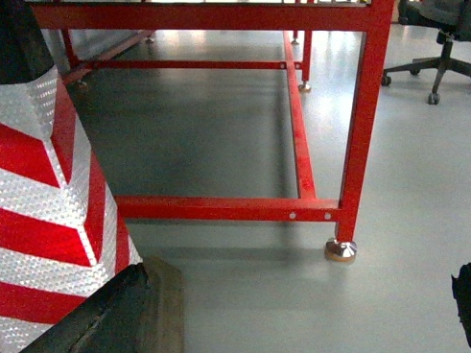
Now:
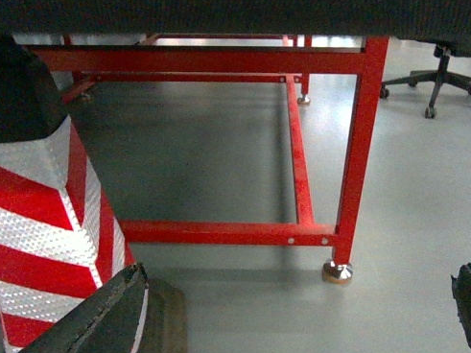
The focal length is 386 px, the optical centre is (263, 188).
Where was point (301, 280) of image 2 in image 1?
[303, 259]
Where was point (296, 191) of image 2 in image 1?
[298, 168]
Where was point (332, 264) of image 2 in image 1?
[335, 241]
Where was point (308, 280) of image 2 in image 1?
[310, 259]
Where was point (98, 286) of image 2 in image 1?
[87, 250]
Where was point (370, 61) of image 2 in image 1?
[376, 19]
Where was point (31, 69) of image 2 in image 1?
[11, 6]
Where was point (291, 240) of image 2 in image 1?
[292, 214]
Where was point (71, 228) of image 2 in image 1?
[57, 185]
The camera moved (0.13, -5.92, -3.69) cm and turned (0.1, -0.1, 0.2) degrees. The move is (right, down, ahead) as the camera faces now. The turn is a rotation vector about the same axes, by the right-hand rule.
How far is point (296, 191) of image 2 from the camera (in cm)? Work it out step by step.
In image 1: (298, 168)
Lens distortion: small
Corrected for the turn = (298, 168) rotated by (-0.1, 0.1, -0.2) degrees = (299, 169)
Shift in y = 169 - 191 = -22 px
Pixels from centre = 169 - 188 = -19 px
Depth = (focal length * move down - pixels from centre * move ahead) / shift = (386 * (-5.92) - (-19) * (-3.69)) / (-22) = (-2285.12 - 70.11) / (-22) = -2355.23 / (-22) = 107.1 cm
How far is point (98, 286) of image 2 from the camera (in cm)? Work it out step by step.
In image 1: (87, 250)
Lens distortion: small
Corrected for the turn = (87, 250) rotated by (-0.1, 0.1, -0.2) degrees = (88, 251)
Shift in y = 251 - 286 = -35 px
Pixels from centre = 251 - 188 = 63 px
Depth = (focal length * move down - pixels from centre * move ahead) / shift = (386 * (-5.92) - 63 * (-3.69)) / (-35) = (-2285.12 - (-232.47)) / (-35) = -2052.65 / (-35) = 58.6 cm
